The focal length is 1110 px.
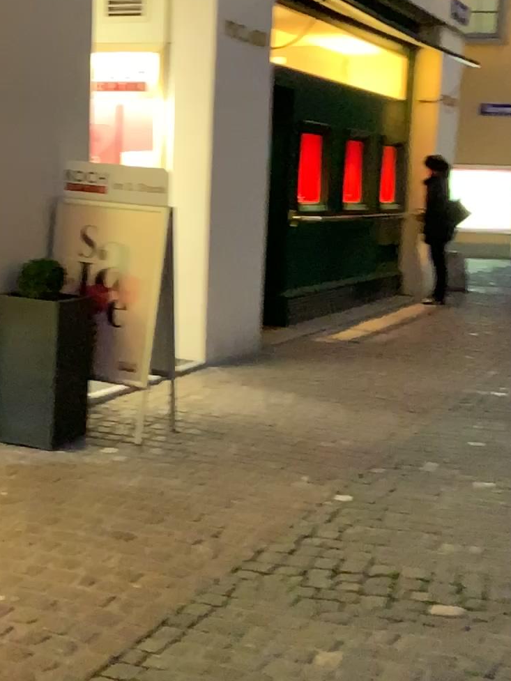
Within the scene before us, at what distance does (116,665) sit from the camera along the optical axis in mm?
3014

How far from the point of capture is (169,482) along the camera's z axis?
15.3 ft

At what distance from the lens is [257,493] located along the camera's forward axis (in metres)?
4.60

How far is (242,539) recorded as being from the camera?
404 cm

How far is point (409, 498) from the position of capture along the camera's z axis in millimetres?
4572

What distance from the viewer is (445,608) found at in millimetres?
3419
